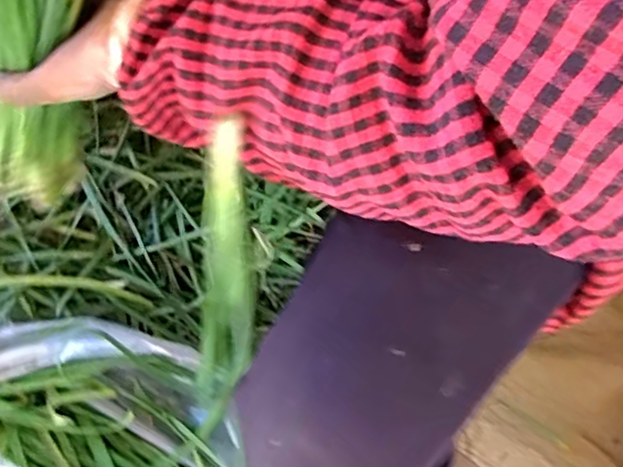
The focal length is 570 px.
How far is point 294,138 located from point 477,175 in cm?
10.1

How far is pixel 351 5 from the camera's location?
0.889 feet

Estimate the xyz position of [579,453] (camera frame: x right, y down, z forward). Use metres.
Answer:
(0.301, 0.247, 0.642)

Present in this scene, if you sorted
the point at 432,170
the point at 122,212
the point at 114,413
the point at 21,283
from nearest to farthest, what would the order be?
1. the point at 432,170
2. the point at 114,413
3. the point at 21,283
4. the point at 122,212

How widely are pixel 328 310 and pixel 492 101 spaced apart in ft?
0.47

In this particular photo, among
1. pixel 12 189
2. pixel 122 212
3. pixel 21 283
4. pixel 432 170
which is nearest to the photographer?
pixel 432 170

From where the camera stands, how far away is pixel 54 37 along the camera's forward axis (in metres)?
0.37

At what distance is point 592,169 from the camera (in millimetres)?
166

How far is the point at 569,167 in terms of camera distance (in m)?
0.17

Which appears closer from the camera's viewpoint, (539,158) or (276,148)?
(539,158)

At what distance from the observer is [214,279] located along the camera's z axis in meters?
0.38

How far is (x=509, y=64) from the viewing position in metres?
0.16

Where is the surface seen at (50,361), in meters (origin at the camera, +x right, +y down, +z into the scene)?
(-0.225, 0.110, 0.493)

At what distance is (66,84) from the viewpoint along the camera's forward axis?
36.8 cm

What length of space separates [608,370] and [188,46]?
0.61m

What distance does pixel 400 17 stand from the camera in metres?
0.22

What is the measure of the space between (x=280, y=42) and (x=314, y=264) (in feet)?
0.41

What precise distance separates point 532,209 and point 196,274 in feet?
1.51

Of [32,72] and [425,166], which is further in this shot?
[32,72]

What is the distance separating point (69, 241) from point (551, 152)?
573 mm

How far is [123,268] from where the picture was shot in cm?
62.6

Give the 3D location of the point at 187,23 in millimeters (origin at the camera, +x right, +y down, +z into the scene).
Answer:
(-67, -114, 311)

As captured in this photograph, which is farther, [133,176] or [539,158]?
[133,176]
